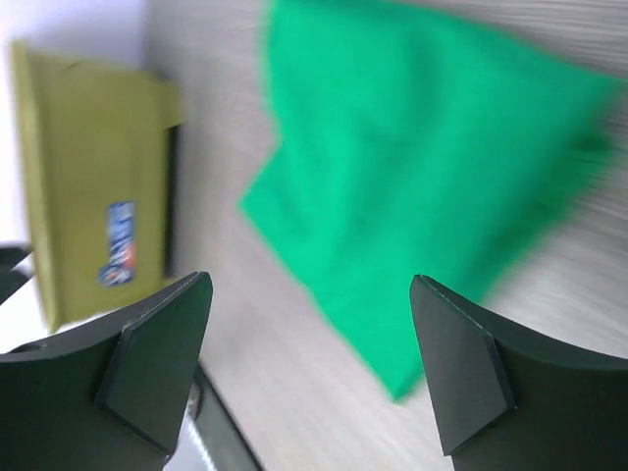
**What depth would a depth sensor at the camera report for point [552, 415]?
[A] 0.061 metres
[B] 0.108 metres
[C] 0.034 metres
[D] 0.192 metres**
A

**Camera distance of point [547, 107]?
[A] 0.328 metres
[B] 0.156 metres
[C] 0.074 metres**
B

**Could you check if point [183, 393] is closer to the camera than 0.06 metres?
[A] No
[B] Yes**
A

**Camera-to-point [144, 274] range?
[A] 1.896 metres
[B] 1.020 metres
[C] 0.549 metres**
C

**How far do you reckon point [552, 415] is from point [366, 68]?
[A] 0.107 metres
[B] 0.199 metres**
B

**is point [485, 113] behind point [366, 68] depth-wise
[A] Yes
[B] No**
B

